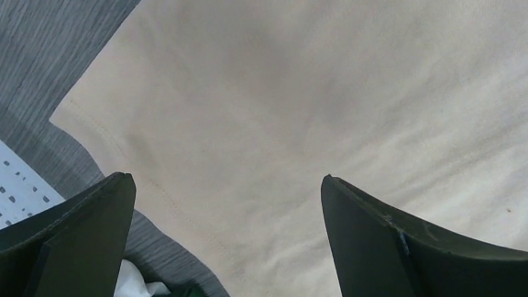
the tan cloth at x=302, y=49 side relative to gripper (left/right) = right
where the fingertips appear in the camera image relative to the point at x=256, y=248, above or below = above
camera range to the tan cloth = 16.3 centimetres
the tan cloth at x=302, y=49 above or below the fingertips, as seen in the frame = above
